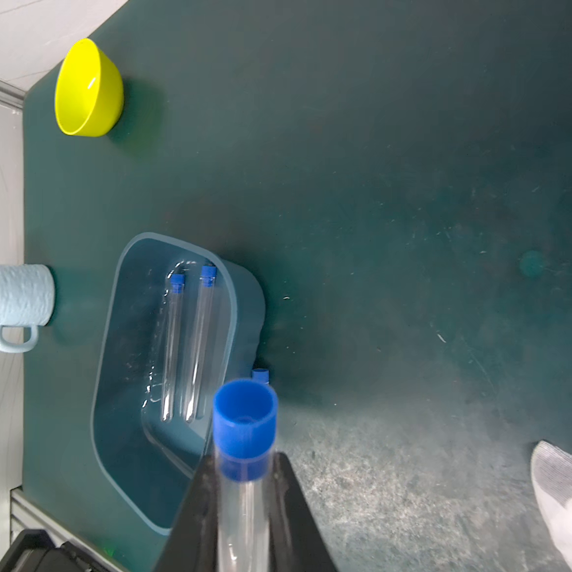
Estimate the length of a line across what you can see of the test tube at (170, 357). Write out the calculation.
Actual span: about 16.1 cm
Edge pixels: (165, 421), (177, 273)
Span in pixels = sqrt((177 - 165)^2 + (421 - 273)^2) = 148 px
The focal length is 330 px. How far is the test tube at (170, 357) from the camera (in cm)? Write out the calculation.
Distance = focal length * actual span / span in pixels = 330 * 16.1 / 148 = 35.9 cm
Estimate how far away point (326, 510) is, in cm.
27.4
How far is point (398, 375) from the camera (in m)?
0.24
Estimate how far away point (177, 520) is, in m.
0.06
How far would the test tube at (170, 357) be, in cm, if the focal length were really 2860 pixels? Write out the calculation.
Distance = focal length * actual span / span in pixels = 2860 * 16.1 / 148 = 311.1 cm
